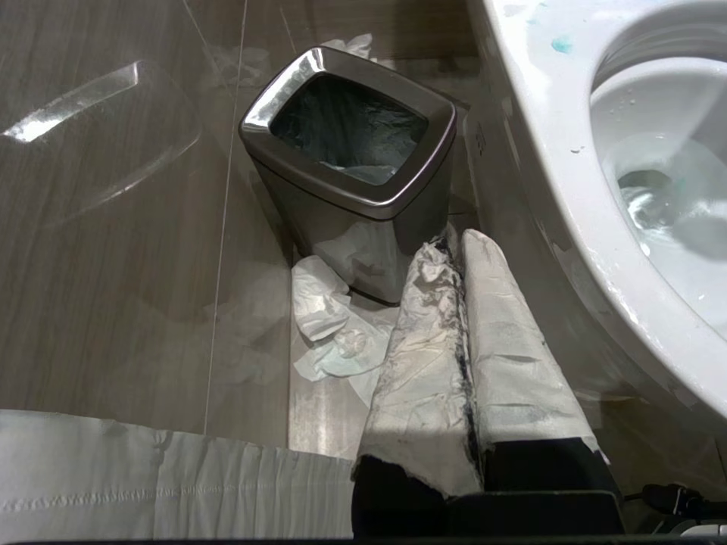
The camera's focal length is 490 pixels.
**Which is the closer of the two, the bowl at <581, 226> or point <709, 368>?**
Point <709, 368>

**Measure the bowl at <581, 226> to point <326, 129>, straight line. (Unit: inches)**
16.6 in

**Using depth, how far is point <283, 352> from point <709, 368>? (Unit: inches)**
22.5 in

**Which is at a greater distance from the camera, point <617, 160> or point <342, 242>?**
Point <342, 242>

**From where the camera stands, is point <283, 352> or point <173, 294> closer?**
Point <173, 294>

**does point <199, 238> sit closer to the lens than point <326, 129> does
Yes or no?**
Yes

